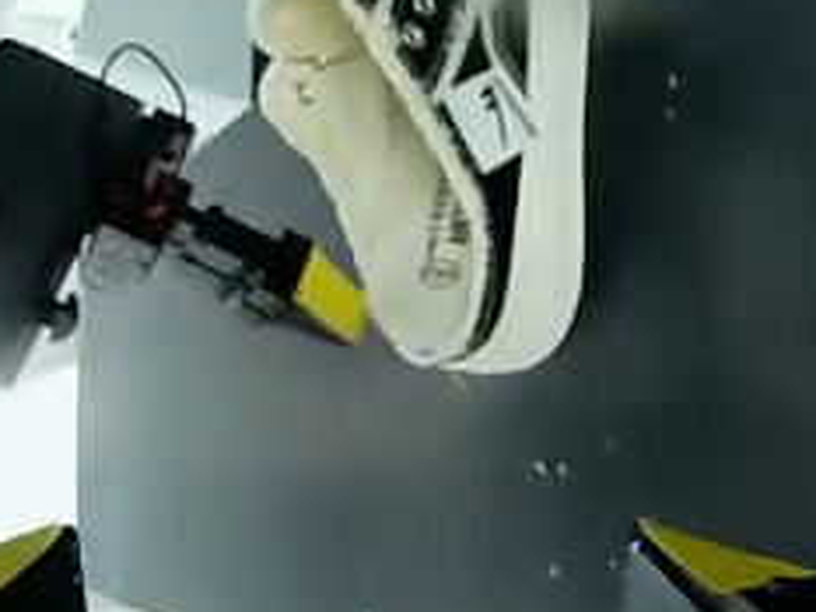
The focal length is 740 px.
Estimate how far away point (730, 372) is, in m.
0.232
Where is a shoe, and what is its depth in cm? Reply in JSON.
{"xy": [429, 47], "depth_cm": 26.4}
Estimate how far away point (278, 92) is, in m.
0.310
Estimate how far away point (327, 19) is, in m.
0.293
